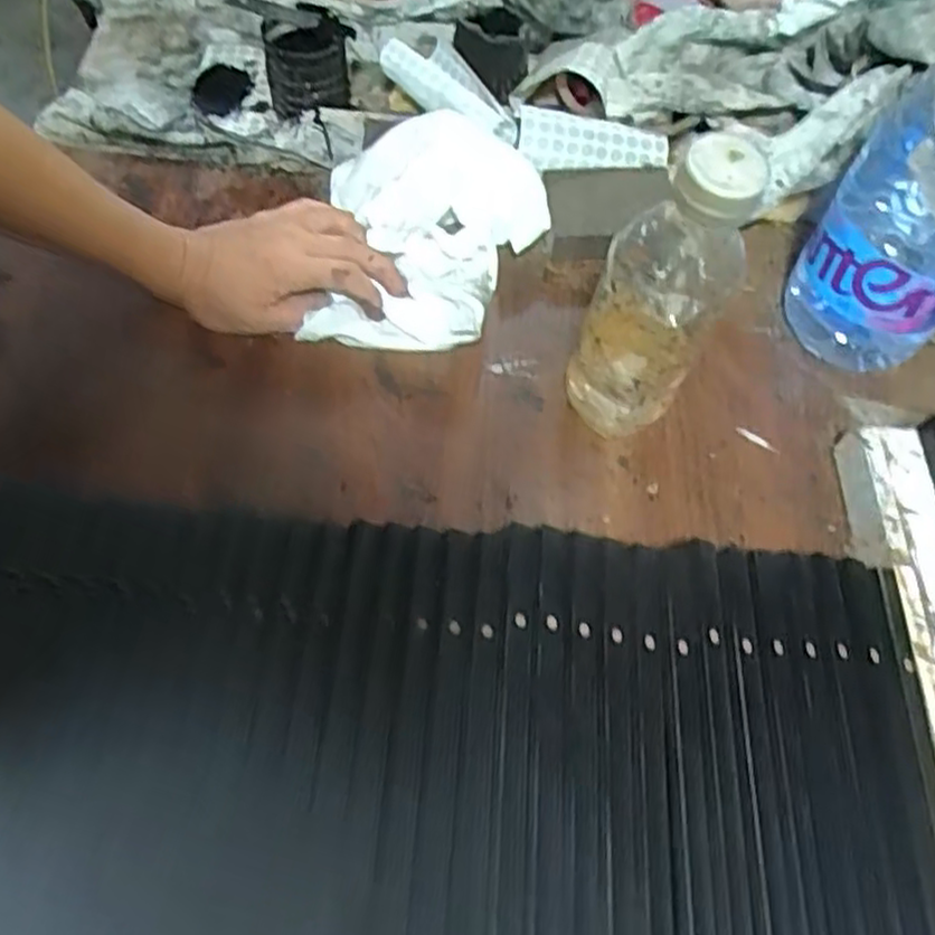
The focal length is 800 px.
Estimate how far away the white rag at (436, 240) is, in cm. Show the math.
Opposite edges: (296, 337), (539, 175)
Physical span ≈ 21.0 cm
Apparent span = sqrt((539 - 296)^2 + (337 - 175)^2) = 292 px
Distance = focal length * physical span / apparent span = 800 * 21.0 / 292 = 57.5 cm
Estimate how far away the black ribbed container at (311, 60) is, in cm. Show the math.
Opposite edges: (279, 20), (289, 119)
Physical span ≈ 7.9 cm
Apparent span = sqrt((289 - 279)^2 + (119 - 20)^2) = 100 px
Distance = focal length * physical span / apparent span = 800 * 7.9 / 100 = 63.2 cm
